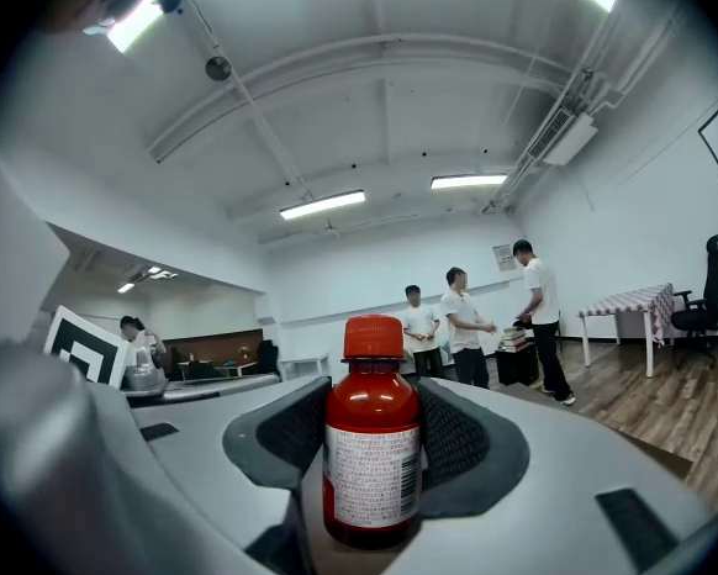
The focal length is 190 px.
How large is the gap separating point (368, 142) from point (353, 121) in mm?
416

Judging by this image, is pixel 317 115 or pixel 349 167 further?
pixel 349 167

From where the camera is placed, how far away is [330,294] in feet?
13.726

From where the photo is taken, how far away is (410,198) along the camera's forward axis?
12.000ft

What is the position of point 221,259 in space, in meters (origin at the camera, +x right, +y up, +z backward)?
(-2.432, 0.484, -2.919)

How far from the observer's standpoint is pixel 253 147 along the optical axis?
6.831 ft

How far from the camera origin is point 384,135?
2242mm

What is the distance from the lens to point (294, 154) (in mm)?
2388

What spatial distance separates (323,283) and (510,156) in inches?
184.31

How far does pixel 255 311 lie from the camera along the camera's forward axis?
4.205m

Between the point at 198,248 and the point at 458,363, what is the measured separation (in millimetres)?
3937

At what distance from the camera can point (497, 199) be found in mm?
3267

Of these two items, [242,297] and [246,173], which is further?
[242,297]

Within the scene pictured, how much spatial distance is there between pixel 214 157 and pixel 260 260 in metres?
2.449

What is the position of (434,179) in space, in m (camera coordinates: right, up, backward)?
(1.079, 1.566, -2.362)

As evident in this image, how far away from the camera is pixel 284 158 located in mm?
2269

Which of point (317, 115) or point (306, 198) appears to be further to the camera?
point (306, 198)

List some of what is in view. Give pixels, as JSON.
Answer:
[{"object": "bottle", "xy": [371, 453]}]
